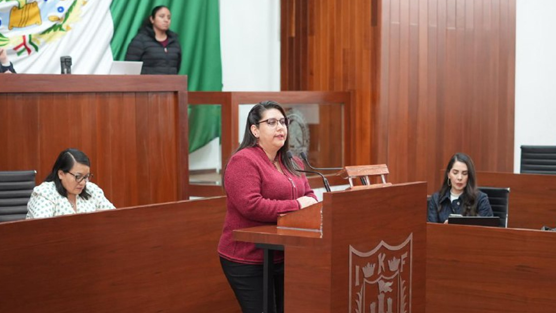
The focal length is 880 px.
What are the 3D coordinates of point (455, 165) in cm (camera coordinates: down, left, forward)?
(6, -123, 611)

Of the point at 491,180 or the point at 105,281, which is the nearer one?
the point at 105,281

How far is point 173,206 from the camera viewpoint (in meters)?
4.71

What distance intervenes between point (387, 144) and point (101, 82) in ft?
12.0

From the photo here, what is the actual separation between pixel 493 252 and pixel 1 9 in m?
4.58

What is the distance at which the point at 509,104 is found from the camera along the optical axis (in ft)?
31.9

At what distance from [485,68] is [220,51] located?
113 inches

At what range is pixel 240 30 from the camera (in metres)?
9.41

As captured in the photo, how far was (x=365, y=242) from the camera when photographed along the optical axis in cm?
351

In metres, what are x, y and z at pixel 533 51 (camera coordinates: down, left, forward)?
(-1.34, -3.28, 11.26)

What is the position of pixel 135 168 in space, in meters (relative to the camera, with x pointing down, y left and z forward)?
(0.08, 1.00, 6.17)

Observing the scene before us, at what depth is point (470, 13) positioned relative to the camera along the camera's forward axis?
30.6 ft

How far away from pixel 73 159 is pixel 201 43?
163 inches

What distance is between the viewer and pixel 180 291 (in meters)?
4.76

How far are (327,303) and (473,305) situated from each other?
1823 mm

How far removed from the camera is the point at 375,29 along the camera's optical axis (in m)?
8.60

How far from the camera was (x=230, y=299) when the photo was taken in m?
5.19

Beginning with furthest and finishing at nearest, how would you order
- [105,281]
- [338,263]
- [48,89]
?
[48,89] > [105,281] > [338,263]

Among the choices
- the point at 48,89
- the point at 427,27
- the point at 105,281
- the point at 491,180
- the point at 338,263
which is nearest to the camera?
the point at 338,263

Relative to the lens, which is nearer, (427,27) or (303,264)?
(303,264)

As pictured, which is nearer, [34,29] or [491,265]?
[491,265]

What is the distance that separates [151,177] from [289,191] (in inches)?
111

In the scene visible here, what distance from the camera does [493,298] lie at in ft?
15.8
